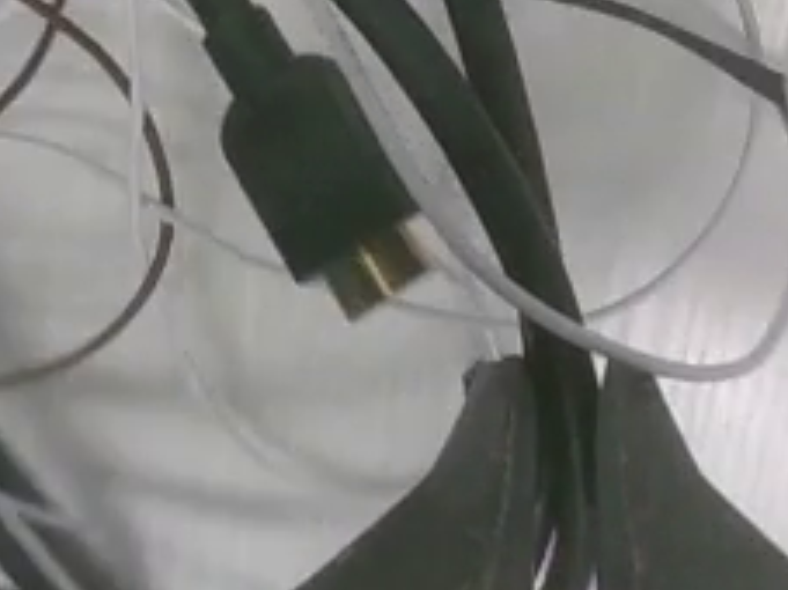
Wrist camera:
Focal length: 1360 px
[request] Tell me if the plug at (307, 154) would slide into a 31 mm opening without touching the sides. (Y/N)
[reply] Y
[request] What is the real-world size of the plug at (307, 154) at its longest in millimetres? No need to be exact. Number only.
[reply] 25
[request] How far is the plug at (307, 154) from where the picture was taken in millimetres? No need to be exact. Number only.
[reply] 134
